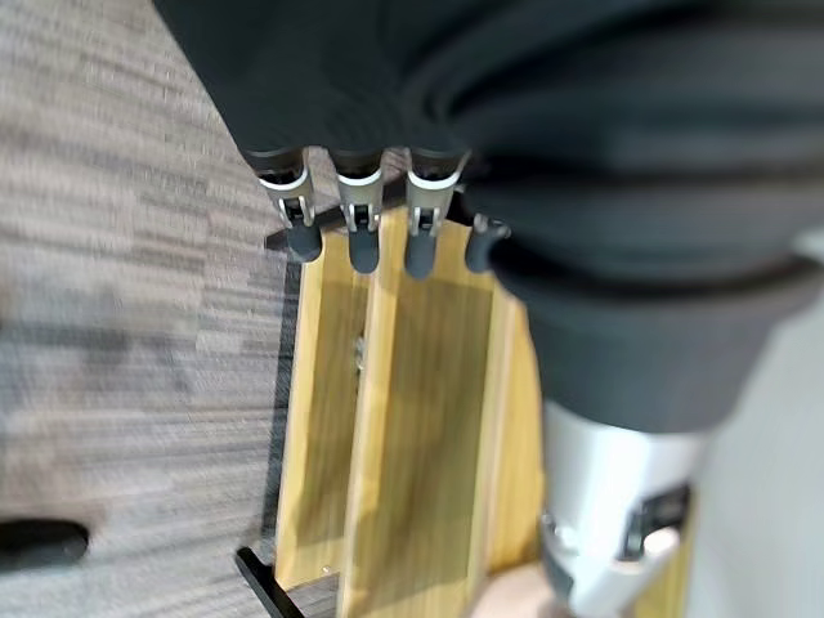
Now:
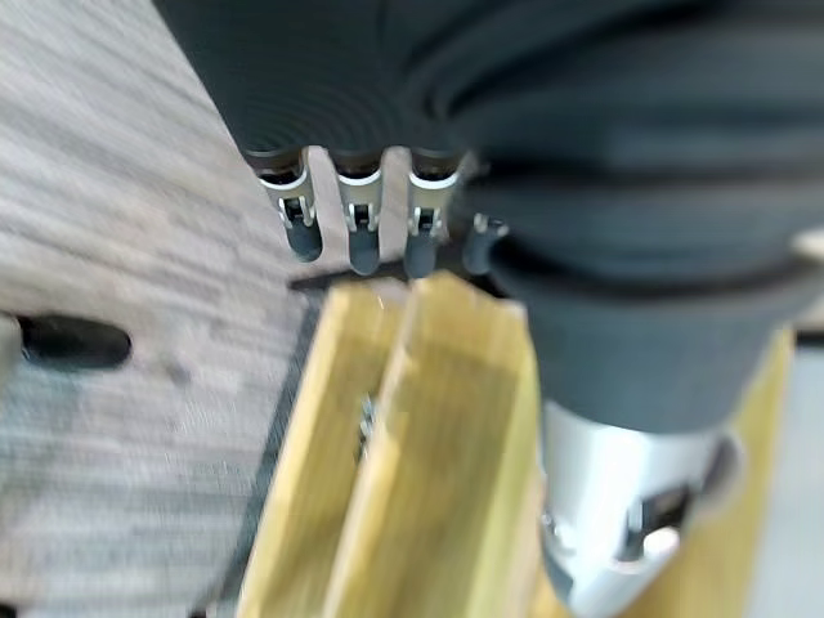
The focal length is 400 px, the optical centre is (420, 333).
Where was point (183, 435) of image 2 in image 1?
[200, 398]
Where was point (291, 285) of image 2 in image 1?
[267, 242]
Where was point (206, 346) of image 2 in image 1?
[202, 315]
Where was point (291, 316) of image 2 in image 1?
[274, 273]
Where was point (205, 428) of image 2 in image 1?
[217, 388]
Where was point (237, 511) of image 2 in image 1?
[262, 455]
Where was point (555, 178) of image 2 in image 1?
on the gripper
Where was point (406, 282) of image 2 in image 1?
hidden
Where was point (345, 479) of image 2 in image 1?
[352, 413]
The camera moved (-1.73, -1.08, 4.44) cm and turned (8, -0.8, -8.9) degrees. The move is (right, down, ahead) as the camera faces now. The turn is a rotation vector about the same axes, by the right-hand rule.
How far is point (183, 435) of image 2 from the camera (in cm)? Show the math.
In image 1: (200, 398)
Lens distortion: small
Without the rotation = (200, 398) rotated by (-8, 0.8, 8.9) degrees = (190, 420)
Disparity in y = 420 - 435 = -15 px
Pixels from centre = 420 - 333 = 87 px
Depth = (focal length · move down - pixels from centre · move ahead) / disparity = (400 · (-1.08) - 87 · 4.44) / (-15) = (-432 - 386.28) / (-15) = -818.28 / (-15) = 54.6 cm
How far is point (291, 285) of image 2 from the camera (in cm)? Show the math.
In image 1: (267, 242)
Lens distortion: small
Without the rotation = (267, 242) rotated by (-8, 0.8, 8.9) degrees = (288, 278)
Disparity in y = 278 - 285 = -7 px, too small to triangulate
Depth ≈ 61.3 cm
